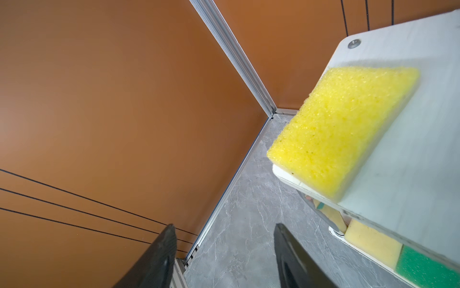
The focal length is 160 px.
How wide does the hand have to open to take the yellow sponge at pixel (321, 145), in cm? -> 6.9
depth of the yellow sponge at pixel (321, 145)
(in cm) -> 13.7
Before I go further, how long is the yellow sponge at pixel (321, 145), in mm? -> 115
